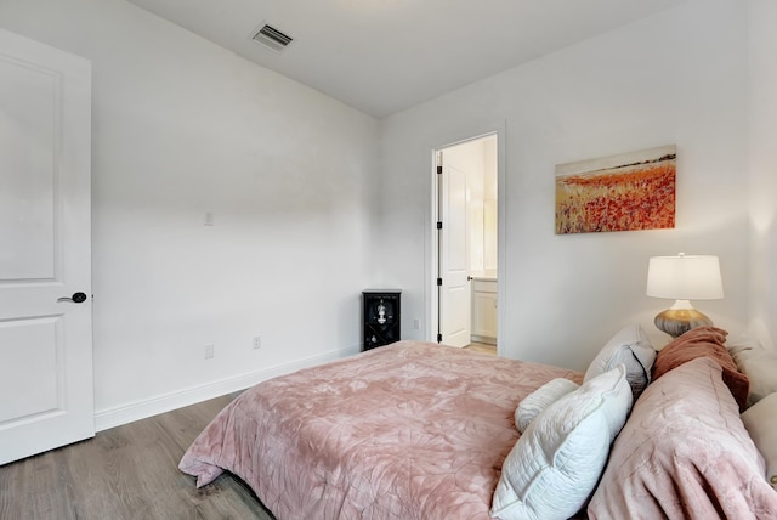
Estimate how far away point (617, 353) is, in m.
1.368
